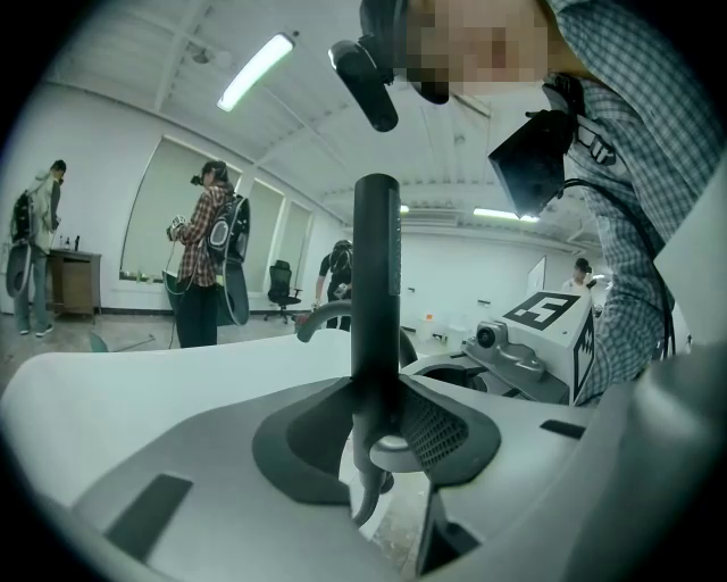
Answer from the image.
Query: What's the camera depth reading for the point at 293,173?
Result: approx. 2.77 metres
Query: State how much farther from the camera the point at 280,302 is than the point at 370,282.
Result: approx. 2.98 metres
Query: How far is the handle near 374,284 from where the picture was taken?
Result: approx. 0.10 metres
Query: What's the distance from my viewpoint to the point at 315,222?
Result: approx. 3.76 metres
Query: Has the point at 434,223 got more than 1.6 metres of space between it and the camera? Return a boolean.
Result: true
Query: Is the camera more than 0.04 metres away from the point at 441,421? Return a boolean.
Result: true
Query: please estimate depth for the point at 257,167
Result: approx. 2.39 metres
